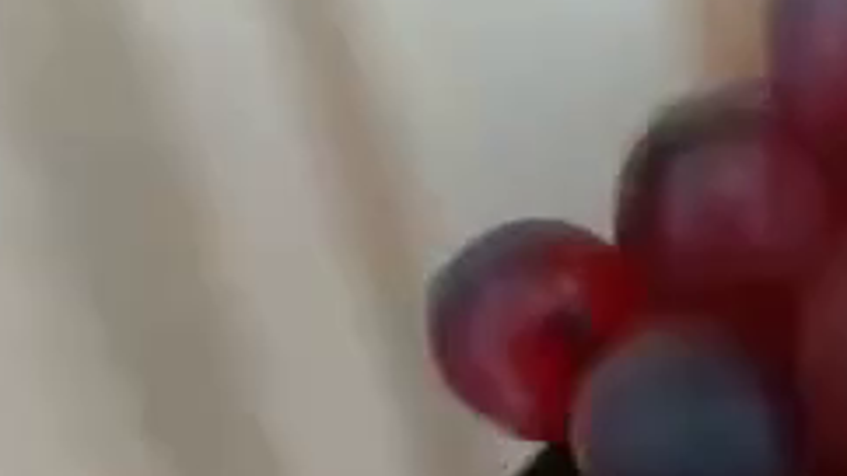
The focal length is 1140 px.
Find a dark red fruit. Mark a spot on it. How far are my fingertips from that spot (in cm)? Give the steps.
Where the fingertips would meet: pixel (707, 457), depth ≈ 10.9 cm
Dark red fruit: pixel (533, 295), depth ≈ 9.6 cm
Forward = object depth − fingertip depth = 9.6 − 10.9 = -1.3 cm
Right of the fingertips ≈ -1.6 cm
Down from the fingertips ≈ -1.6 cm
Total distance = √(forward² + right² + down²) = √((-1.3)² + (-1.6)² + (-1.6)²) = 2.6 cm
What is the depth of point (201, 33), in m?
0.122
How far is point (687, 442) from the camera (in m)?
0.082
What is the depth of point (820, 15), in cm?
9.0
